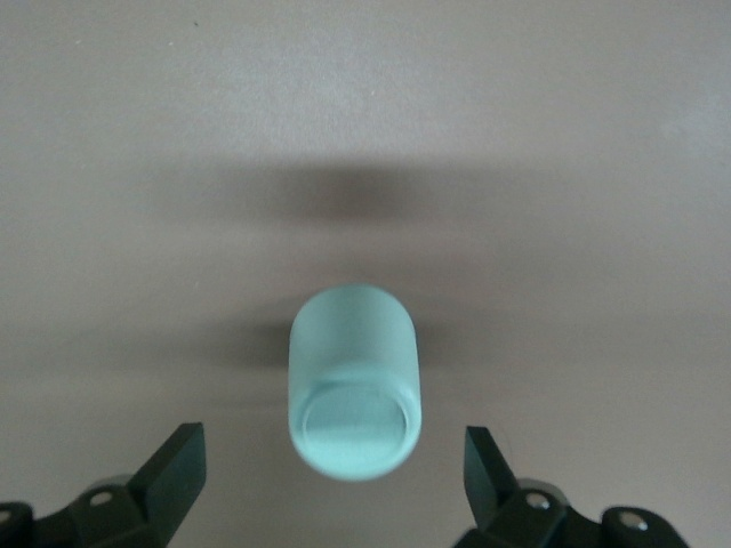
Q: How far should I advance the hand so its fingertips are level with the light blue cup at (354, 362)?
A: Approximately 26 millimeters.
